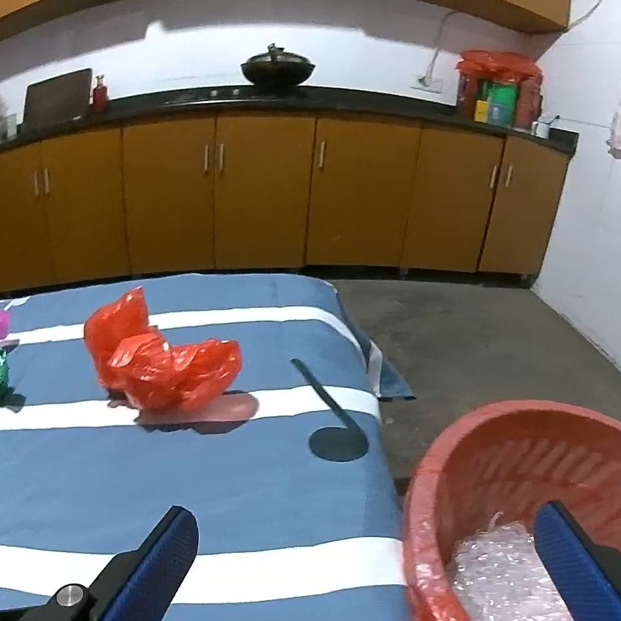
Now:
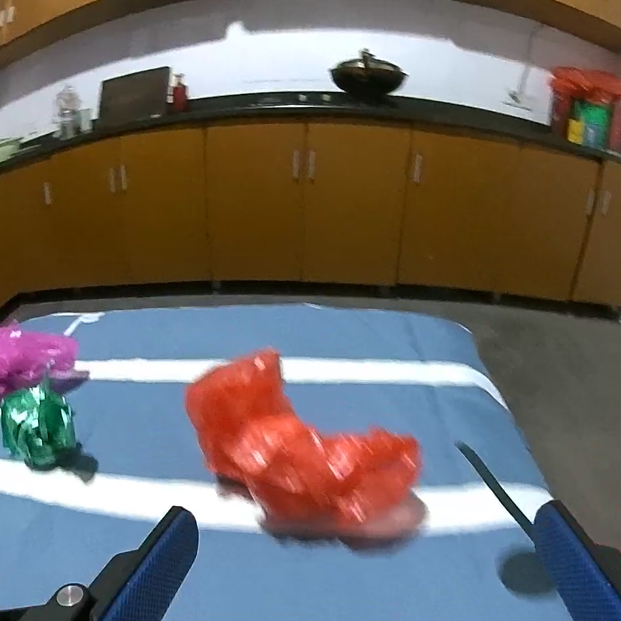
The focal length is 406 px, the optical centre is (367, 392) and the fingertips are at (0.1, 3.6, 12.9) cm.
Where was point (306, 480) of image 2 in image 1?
[157, 375]
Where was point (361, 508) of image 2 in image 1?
[199, 396]
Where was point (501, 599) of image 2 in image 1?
[308, 460]
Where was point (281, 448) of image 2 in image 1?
[141, 352]
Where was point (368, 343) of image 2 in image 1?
[237, 296]
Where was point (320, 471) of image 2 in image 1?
[166, 367]
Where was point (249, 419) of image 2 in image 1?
[122, 338]
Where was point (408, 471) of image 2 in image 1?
[233, 367]
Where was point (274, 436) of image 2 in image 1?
[137, 345]
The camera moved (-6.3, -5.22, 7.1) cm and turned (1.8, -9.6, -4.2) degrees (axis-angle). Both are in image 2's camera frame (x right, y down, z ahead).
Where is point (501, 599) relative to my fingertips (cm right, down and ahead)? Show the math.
Match in image 1: (308, 460)
Lens distortion: too large to triangulate
Depth ≈ 17.1 cm
Right of the camera ≈ 6.5 cm
Down from the camera ≈ 10.1 cm
From the fingertips = (right, down, depth) - fingertips = (6.5, 10.1, 17.1) - (0.1, 3.6, 12.9) = (6.4, 6.5, 4.2) cm
Between the fingers? no
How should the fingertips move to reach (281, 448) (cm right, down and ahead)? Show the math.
Match in image 1: (141, 352)
Lens distortion: too large to triangulate
Depth ≈ 17.7 cm
Right of the camera = (x - centre x) * depth / focal length = (281 - 367) * 17.7 / 406 = -3.7 cm
Down from the camera = (y - centre y) * depth / focal length = (448 - 392) * 17.7 / 406 = 2.4 cm
From the fingertips = (right, down, depth) - fingertips = (-3.7, 2.4, 17.7) - (0.1, 3.6, 12.9) = (-3.8, -1.2, 4.8) cm
Between the fingers? no
